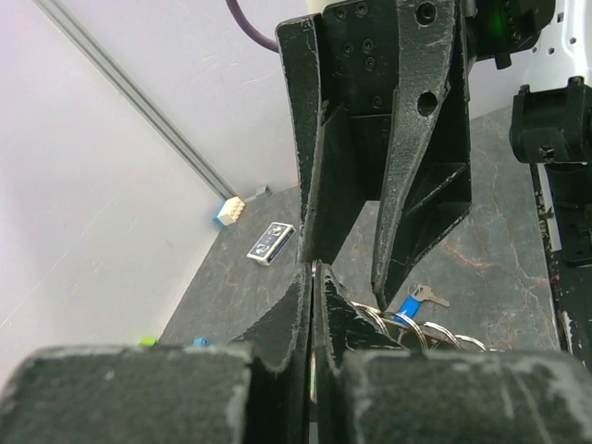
How far apart, point to point, are the surface at (415, 172) and the surface at (506, 127)? Report lengths in mm.
=> 566
Which object has the greater depth, the surface at (585, 75) or the surface at (506, 127)?
=> surface at (506, 127)
What's the distance to the surface at (133, 164) from the camera position? Report lengths in mm.
=> 902
How far is it from the surface at (585, 75) over to the surface at (133, 164)? Report lengths in mm.
=> 834
